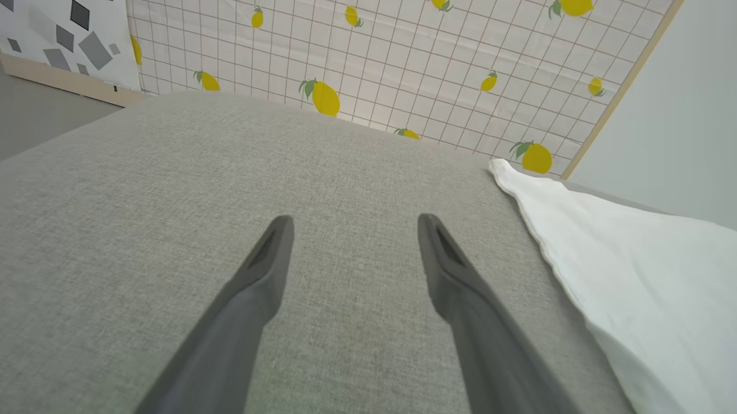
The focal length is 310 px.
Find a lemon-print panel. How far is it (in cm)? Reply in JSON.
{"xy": [383, 33], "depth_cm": 73.7}
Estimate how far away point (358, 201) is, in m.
0.223
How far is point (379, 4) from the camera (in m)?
0.704
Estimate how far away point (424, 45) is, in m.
0.734
